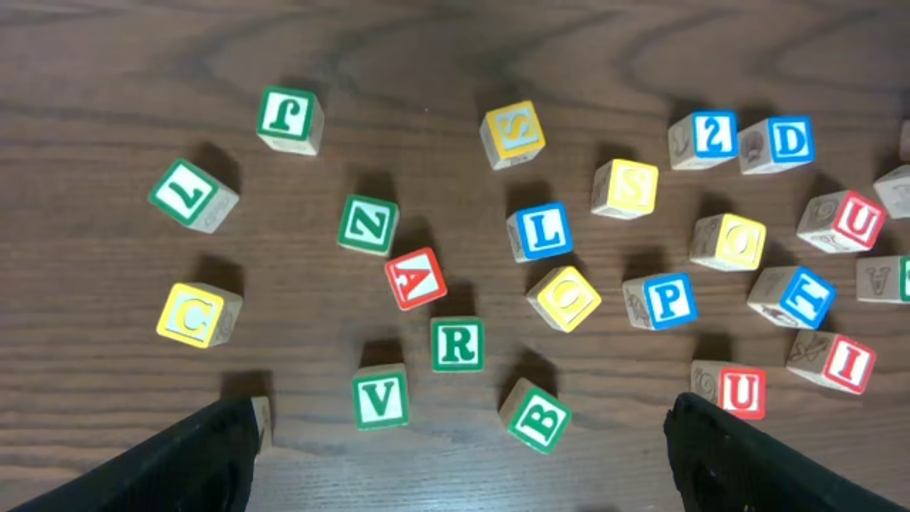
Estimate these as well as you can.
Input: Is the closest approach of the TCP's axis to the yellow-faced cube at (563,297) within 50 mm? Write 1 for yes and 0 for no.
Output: 0
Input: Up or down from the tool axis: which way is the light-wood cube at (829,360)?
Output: down
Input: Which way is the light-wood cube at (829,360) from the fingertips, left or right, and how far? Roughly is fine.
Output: right: 235 mm
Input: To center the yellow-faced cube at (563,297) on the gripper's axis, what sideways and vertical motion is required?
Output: right: 63 mm, down: 71 mm
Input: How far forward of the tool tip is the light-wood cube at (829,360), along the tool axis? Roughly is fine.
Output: approx. 160 mm
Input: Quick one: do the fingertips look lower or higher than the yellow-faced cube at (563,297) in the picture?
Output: lower
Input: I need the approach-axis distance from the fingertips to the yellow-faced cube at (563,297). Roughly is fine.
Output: approx. 166 mm
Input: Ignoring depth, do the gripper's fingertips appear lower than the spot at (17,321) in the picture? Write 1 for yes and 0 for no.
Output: 1
